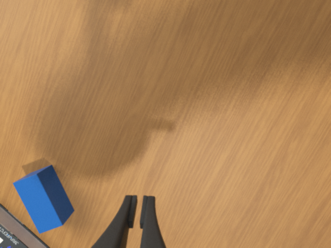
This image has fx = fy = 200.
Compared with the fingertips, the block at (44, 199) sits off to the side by 10.3 cm left.
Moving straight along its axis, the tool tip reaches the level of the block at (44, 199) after 4.5 cm.
